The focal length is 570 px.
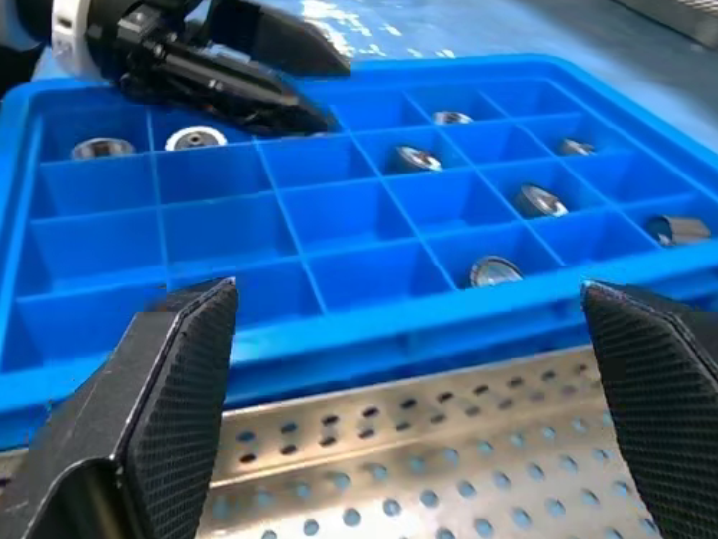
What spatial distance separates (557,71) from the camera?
1.312 ft

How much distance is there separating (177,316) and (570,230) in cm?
24.8

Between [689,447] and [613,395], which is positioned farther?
[613,395]

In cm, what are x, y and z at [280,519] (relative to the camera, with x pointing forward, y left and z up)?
(19.6, 2.7, -8.5)

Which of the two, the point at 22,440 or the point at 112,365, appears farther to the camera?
the point at 22,440

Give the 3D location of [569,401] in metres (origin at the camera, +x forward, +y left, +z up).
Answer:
(0.241, -0.088, -0.055)

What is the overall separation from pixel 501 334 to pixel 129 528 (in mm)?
175

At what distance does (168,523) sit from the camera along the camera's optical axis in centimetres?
6.9

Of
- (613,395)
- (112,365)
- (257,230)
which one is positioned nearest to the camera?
(112,365)

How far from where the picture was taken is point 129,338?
2.98 inches

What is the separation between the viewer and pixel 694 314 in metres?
0.083

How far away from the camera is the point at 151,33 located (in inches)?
8.50

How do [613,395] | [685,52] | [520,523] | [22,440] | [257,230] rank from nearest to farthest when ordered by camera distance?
1. [613,395]
2. [22,440]
3. [520,523]
4. [257,230]
5. [685,52]

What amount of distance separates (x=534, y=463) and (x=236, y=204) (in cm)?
17.0

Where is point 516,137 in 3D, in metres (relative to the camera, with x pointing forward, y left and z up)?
(0.358, -0.099, 0.084)

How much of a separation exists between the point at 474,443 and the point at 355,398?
62 millimetres

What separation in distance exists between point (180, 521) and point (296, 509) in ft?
0.448

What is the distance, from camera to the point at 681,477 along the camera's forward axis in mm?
76

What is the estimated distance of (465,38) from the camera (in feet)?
1.960

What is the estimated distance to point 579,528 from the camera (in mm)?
205

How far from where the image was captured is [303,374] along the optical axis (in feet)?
0.623

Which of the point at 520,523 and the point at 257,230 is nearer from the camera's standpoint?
the point at 520,523

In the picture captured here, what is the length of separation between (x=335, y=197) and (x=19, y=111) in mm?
169
